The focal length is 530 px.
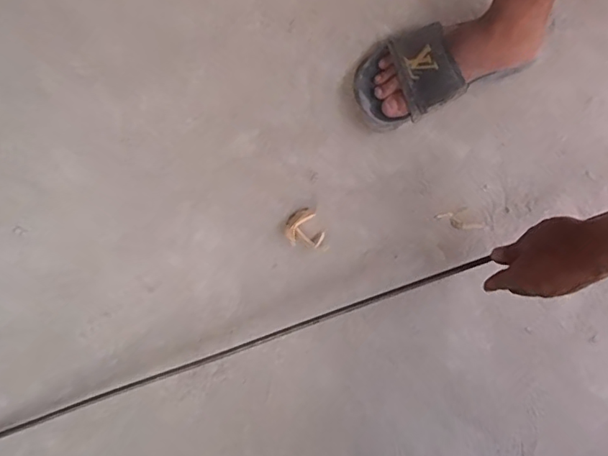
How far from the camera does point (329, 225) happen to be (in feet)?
2.29

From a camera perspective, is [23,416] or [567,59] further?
[567,59]

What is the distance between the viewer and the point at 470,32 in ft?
2.13

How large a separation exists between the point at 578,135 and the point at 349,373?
0.45m

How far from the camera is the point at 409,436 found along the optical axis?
25.92 inches

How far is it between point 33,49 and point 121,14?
4.84 inches

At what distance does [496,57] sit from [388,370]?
41.8 cm

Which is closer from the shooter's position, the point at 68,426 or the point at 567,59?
the point at 68,426

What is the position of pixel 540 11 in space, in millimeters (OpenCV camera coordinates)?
(280, -257, 624)

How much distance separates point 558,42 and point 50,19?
69.6 cm

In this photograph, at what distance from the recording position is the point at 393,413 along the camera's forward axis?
664mm

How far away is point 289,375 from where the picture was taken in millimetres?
662

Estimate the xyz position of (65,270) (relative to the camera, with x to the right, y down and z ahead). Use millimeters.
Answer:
(-308, 54, 679)

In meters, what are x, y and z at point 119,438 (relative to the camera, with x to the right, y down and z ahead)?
(-0.224, 0.256, 0.640)

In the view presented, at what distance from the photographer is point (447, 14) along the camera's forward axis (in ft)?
2.45

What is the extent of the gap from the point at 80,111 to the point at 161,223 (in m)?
0.18

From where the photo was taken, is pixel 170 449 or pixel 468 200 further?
pixel 468 200

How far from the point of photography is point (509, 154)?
725 mm

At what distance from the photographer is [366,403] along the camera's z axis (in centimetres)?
66.4

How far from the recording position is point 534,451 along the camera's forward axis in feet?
2.13

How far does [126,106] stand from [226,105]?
13.3 cm
